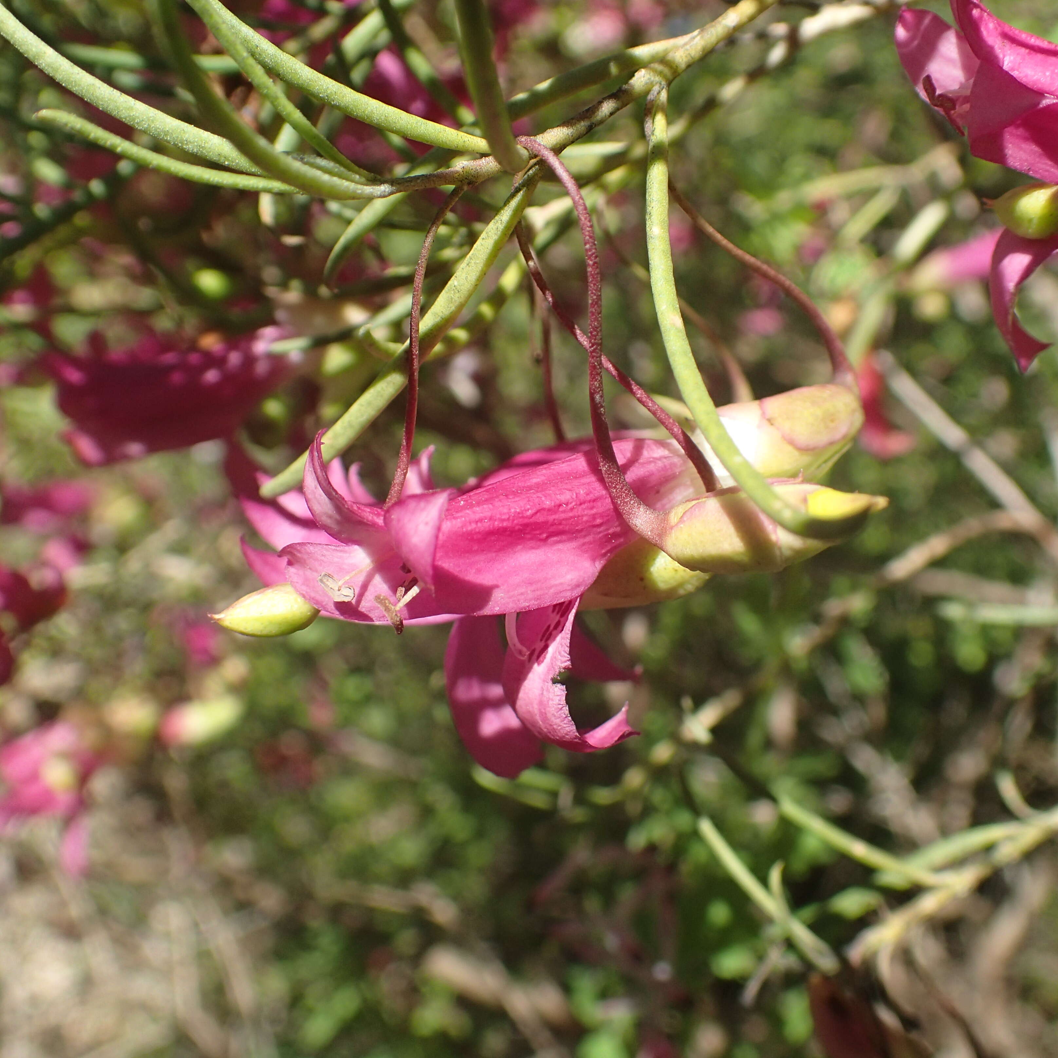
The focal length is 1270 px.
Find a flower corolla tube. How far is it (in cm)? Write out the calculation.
Position in the image: (549, 557)
Opposite edges: (268, 584), (879, 498)
Size in pixels = √((879 − 268)² + (584 − 498)²) = 617 px
True size ≈ 3.5 cm
Depth = focal length × true size / size in pixels = 1270 × 3.5 / 617 = 7.2 cm
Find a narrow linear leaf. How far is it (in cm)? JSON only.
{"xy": [99, 86], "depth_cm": 5.9}
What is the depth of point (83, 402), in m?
0.099
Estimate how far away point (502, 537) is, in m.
0.071
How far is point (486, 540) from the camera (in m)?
0.070
